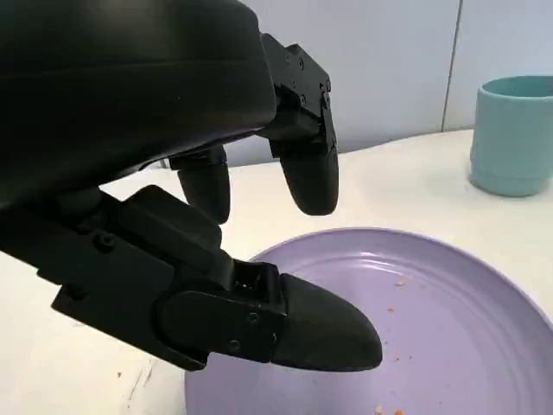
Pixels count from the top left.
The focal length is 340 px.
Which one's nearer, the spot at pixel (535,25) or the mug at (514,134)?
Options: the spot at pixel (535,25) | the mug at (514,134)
the mug at (514,134)
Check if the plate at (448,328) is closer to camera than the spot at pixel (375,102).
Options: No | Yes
Yes
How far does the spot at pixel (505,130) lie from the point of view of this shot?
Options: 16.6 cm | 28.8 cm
28.8 cm
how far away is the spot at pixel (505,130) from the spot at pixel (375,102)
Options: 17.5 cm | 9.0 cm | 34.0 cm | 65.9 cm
17.5 cm
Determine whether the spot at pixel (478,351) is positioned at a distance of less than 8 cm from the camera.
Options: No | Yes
No
